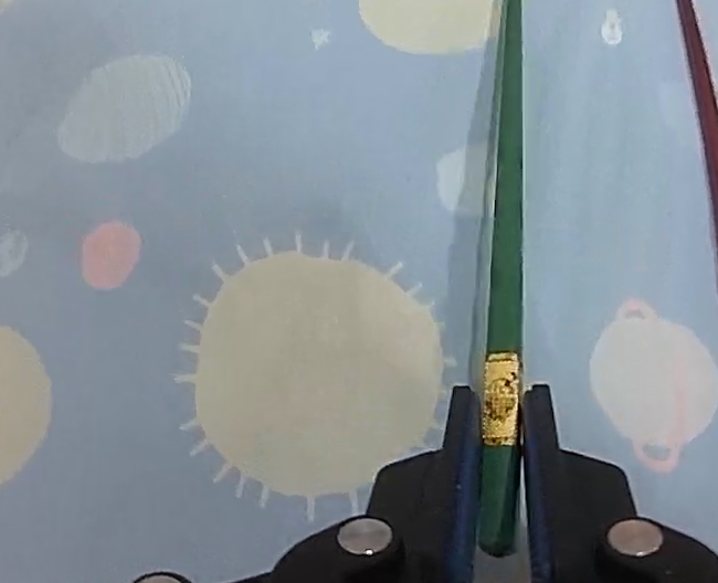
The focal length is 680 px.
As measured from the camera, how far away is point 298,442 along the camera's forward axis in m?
0.15

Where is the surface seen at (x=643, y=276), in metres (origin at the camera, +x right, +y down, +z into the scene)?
(0.075, -0.003, 0.168)

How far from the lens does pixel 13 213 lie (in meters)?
0.19

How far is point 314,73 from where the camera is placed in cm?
21.0

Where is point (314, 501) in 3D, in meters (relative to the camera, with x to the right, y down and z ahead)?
(-0.011, 0.047, 0.147)

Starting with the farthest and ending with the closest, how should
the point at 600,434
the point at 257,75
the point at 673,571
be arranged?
the point at 257,75
the point at 600,434
the point at 673,571

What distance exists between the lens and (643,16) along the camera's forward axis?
218 mm

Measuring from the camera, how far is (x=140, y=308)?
0.17 meters

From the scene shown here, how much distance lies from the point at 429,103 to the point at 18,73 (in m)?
0.15

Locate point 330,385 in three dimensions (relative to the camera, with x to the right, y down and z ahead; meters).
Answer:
(-0.007, 0.022, 0.160)

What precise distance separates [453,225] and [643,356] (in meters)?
0.06

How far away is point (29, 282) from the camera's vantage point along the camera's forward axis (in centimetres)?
17.8

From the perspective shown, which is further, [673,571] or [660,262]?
[660,262]

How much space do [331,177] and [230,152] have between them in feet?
0.11

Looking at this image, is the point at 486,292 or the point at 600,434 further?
the point at 486,292

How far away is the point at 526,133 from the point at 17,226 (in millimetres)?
157

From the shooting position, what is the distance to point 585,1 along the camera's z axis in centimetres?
22.2

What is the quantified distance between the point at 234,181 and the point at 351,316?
5.4 cm

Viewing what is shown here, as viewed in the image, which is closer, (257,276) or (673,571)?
(673,571)

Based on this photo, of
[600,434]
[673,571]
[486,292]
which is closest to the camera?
[673,571]

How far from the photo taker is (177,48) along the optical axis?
22.0cm

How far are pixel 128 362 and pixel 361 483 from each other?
65 millimetres

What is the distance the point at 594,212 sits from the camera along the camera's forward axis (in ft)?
0.59
